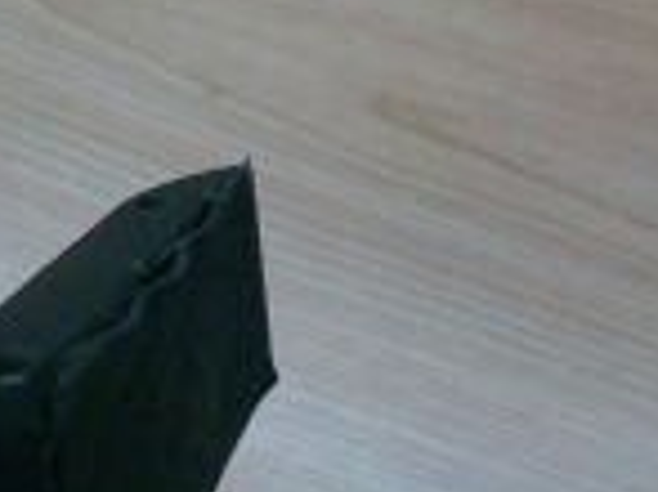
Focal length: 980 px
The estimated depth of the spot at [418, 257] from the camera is 8.1 inches.
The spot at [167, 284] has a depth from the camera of 3.2 inches.
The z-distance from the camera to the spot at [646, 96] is 8.5 inches.
